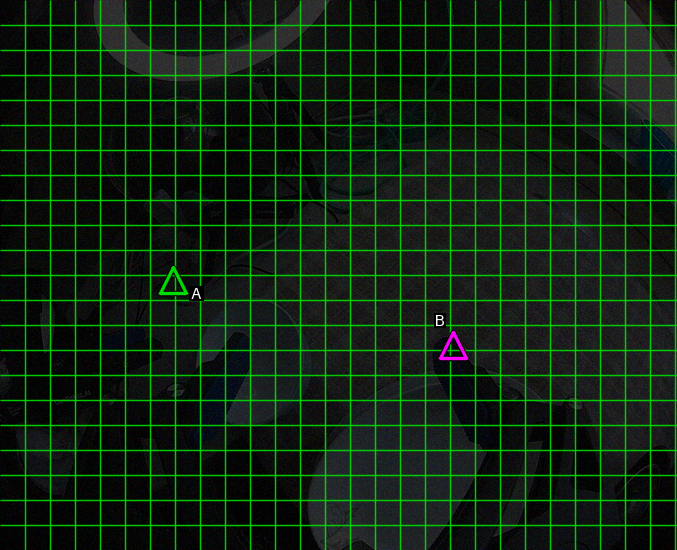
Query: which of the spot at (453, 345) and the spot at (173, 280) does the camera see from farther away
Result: The spot at (173, 280).
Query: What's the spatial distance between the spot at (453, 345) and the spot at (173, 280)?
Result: 44.3 centimetres.
